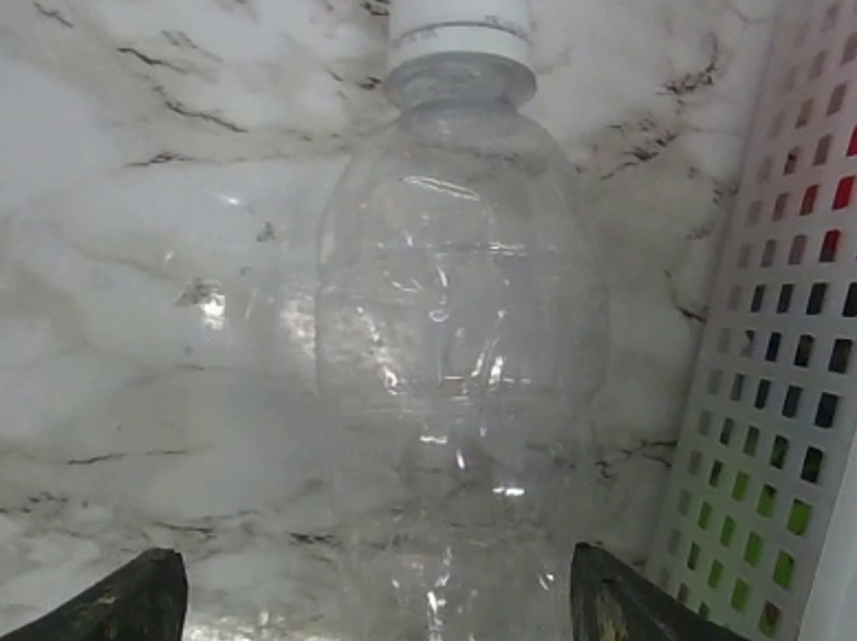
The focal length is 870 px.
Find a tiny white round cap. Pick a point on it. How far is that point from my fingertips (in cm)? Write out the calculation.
Where the fingertips would meet: pixel (373, 564), depth ≈ 14.9 cm
Tiny white round cap: pixel (459, 3), depth ≈ 17.1 cm
Ahead = object depth - fingertip depth = 17.1 - 14.9 = 2.2 cm
Right of the fingertips ≈ 1.6 cm
Down from the fingertips ≈ -10.8 cm
Distance = √(ahead² + right² + down²) = √(2.2² + 1.6² + (-10.8)²) = 11.1 cm
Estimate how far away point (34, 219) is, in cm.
18.2
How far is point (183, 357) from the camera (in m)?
0.20
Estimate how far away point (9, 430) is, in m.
0.19
